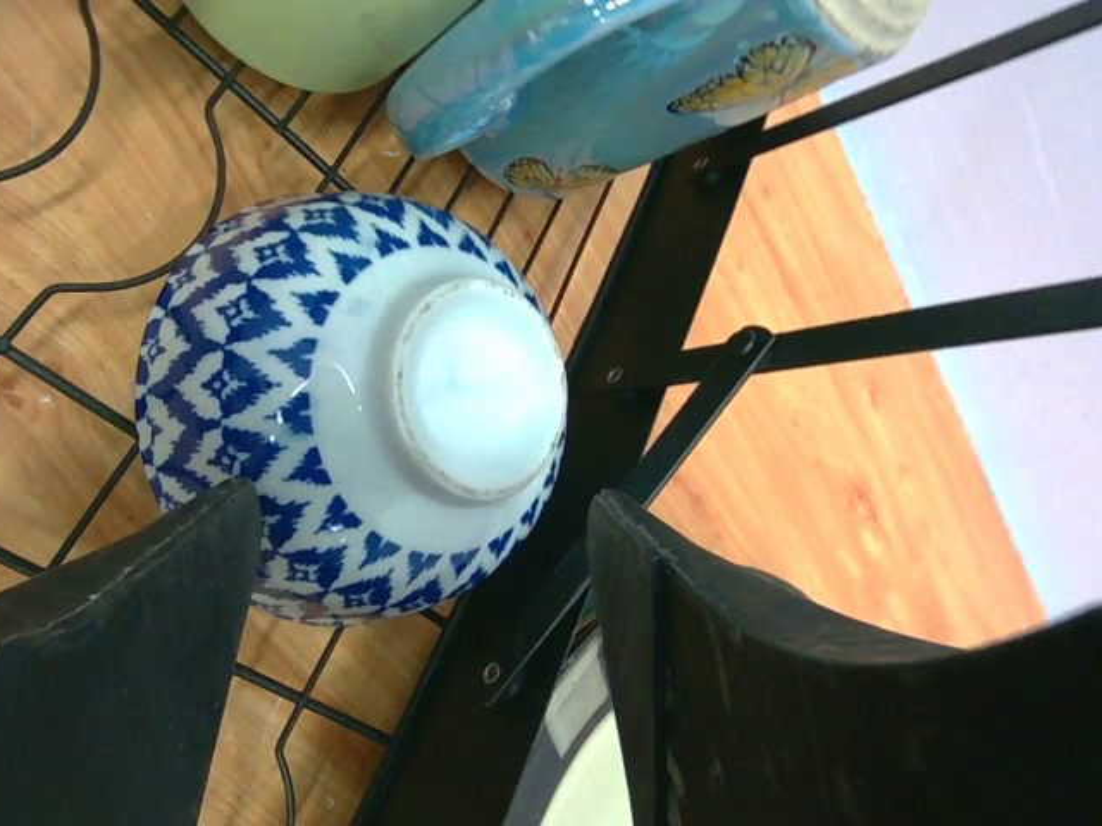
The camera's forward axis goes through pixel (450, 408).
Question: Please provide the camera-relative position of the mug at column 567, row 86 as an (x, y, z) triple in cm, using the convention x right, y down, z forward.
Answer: (3.1, -8.4, 19.3)

